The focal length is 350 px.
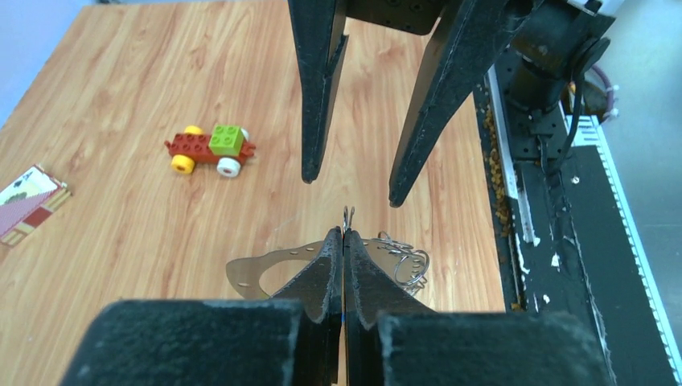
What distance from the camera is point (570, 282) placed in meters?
0.356

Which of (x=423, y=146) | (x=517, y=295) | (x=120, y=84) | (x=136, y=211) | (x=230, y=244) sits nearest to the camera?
(x=423, y=146)

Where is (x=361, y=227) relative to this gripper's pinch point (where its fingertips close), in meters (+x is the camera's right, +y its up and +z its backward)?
(0.018, -0.019, -0.254)

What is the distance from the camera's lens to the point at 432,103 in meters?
0.116

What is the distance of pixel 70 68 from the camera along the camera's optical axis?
577 mm

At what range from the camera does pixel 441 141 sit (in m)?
0.452

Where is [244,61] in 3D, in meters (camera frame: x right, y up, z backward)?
(-0.163, 0.215, -0.553)

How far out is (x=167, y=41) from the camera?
59.3 centimetres

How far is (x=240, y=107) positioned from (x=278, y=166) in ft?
0.413

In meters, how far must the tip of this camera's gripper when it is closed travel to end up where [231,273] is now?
0.280

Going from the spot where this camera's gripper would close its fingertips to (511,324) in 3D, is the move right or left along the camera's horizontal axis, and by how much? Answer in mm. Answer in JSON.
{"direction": "right", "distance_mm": 17}

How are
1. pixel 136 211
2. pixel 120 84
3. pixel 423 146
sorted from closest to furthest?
1. pixel 423 146
2. pixel 136 211
3. pixel 120 84

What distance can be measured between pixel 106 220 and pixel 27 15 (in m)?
0.418

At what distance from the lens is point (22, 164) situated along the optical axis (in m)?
0.486

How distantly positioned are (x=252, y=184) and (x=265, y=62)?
0.225 meters

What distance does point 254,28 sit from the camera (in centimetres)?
59.2

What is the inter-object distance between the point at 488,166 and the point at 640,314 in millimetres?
216

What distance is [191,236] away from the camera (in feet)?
1.359

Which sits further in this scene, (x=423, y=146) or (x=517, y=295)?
(x=517, y=295)

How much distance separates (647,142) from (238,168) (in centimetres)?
51.2

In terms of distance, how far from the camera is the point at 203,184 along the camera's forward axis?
44.8 centimetres

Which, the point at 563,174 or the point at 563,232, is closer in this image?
the point at 563,232

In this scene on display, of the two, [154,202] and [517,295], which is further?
[154,202]

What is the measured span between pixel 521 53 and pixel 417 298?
11.75 inches

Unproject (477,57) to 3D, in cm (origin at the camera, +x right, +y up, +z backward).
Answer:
(4.0, 4.2, -10.5)

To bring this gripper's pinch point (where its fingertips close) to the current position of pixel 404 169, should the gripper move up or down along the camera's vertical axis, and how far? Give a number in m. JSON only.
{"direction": "up", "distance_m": 0.028}

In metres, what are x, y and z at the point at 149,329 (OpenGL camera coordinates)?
(-0.019, -0.013, -0.032)
